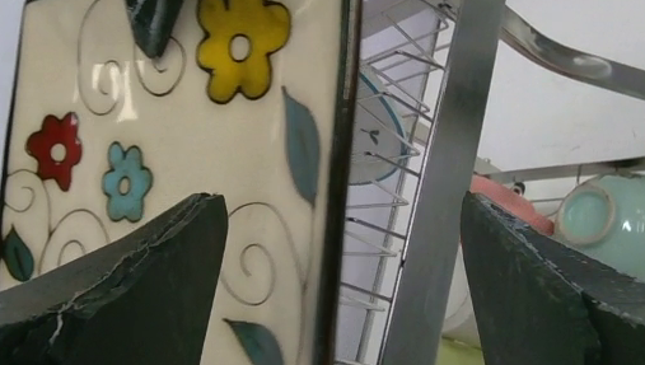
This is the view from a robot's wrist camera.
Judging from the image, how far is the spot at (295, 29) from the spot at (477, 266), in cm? 10.2 centimetres
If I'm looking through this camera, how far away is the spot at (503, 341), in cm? 11.0 centimetres
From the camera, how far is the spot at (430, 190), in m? 0.251 metres
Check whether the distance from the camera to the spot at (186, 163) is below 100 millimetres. no
